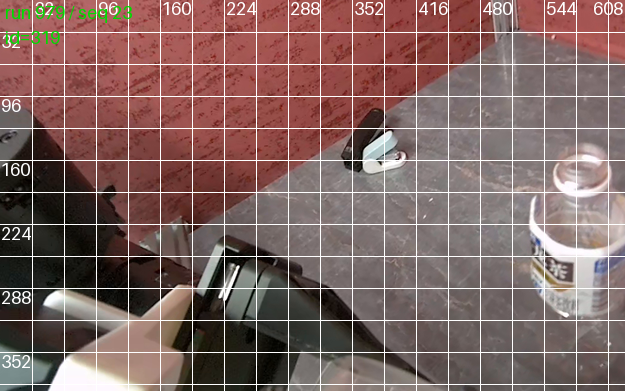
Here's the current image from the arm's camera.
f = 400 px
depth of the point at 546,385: 33.3cm
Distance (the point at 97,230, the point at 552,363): 36.7cm
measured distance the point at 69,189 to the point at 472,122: 55.6cm
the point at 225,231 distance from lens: 67.7cm
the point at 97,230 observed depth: 20.9cm
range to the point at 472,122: 60.6cm
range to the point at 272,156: 75.9cm
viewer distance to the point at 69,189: 19.3cm
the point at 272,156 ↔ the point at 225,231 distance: 16.0cm
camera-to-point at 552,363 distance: 34.1cm
